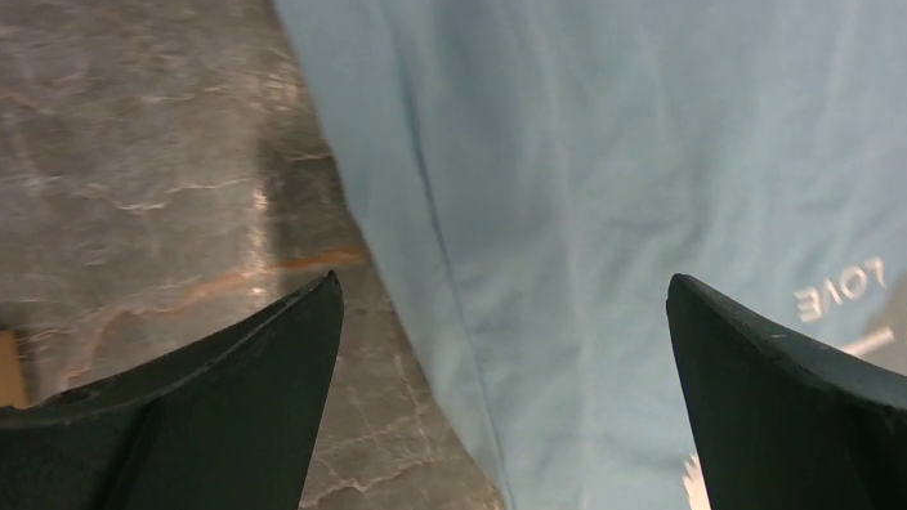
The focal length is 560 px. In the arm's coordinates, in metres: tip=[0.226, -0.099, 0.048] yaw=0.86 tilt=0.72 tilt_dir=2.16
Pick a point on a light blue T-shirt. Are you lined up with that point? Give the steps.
Light blue T-shirt: pixel (642, 94)
Spot straight below the gripper: (479, 256)
Offset right in the image: about 0.055 m
Offset up in the image: about 0.053 m
Image right, in the arm's axes = (cos(yaw), sin(yaw)) = (cos(0.86), sin(0.86)) = (0.652, 0.758)
Image up, in the arm's axes = (-sin(yaw), cos(yaw)) = (-0.758, 0.652)
Move = offset right * image right + offset up * image up = 0.055 * (0.652, 0.758) + 0.053 * (-0.758, 0.652) = (-0.004, 0.076) m
New position = tip + move = (0.226, -0.099) + (-0.004, 0.076) = (0.222, -0.023) m
Length of the move = sqrt((-0.004)^2 + 0.076^2) = 0.076 m
Lined up (within 0.02 m)? 0.076 >= 0.02, so no
